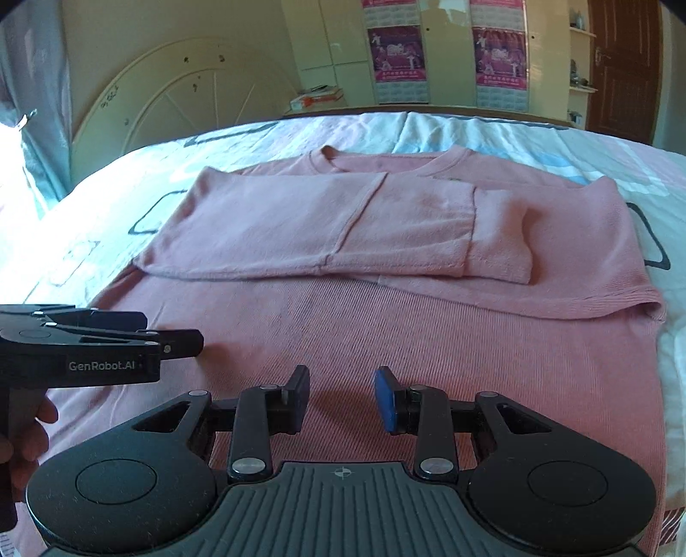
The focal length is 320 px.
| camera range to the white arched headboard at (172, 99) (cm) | 110.4 |
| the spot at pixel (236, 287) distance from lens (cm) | 25.1 |
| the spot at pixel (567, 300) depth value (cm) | 17.5 |
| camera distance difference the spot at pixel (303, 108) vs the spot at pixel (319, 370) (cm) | 182.7 |
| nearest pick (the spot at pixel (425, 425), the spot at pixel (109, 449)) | spot at pixel (109, 449) |
